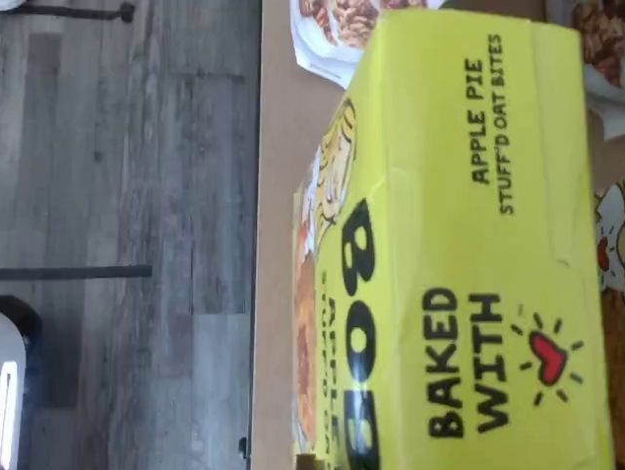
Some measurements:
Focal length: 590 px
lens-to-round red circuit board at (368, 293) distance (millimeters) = Can't see any round red circuit board.
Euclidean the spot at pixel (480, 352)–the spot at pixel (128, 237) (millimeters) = 929
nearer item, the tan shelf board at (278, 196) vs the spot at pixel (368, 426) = spot at pixel (368, 426)
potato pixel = Potato not found.
